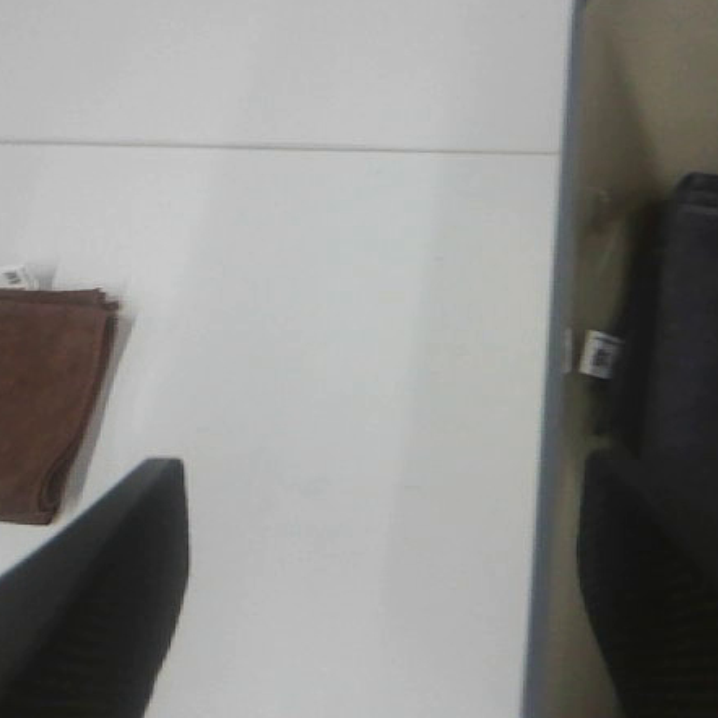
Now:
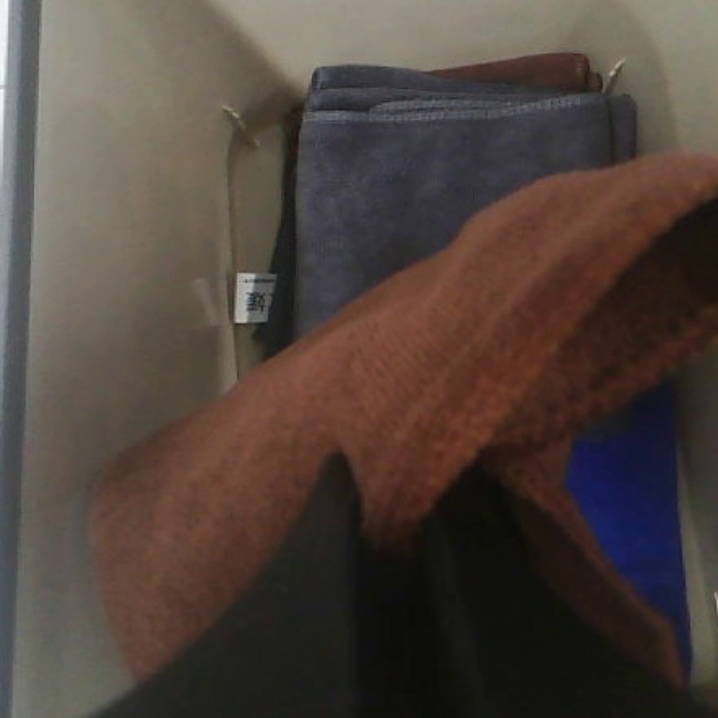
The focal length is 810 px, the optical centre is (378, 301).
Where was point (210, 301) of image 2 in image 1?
[568, 350]
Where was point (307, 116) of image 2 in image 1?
[683, 208]
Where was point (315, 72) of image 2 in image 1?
[689, 175]
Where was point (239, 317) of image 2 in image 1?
[583, 368]
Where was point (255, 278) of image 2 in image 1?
[604, 338]
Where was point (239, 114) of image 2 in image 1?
[609, 200]
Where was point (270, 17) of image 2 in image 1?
[677, 122]
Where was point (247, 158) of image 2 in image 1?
[595, 240]
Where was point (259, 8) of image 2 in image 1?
[671, 114]
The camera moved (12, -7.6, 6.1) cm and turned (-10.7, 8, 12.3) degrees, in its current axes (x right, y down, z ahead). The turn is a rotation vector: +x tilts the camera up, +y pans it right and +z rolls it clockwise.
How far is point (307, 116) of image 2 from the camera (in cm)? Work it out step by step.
In image 1: (683, 208)
Lens distortion: small
With the camera's turn undone = (683, 208) rotated by (10.7, -8, -12.3) degrees = (528, 5)
Parallax in x = 528 − 307 = 221 px
Pixels from centre = 528 − 378 = 150 px
Depth = (focal length × move right − pixels from centre × move ahead) / parallax = (810 × 12 − 150 × 6.1) / 221 = (9720 − 915) / 221 = 8805 / 221 = 39.8 cm
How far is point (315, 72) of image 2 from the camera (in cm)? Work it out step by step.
In image 1: (689, 175)
Lens distortion: small
With the camera's turn undone = (689, 175) rotated by (10.7, -8, -12.3) degrees = (529, -31)
Parallax in x = 529 − 315 = 214 px
Pixels from centre = 529 − 378 = 151 px
Depth = (focal length × move right − pixels from centre × move ahead) / parallax = (810 × 12 − 151 × 6.1) / 214 = (9720 − 921.1) / 214 = 8798.9 / 214 = 41.1 cm
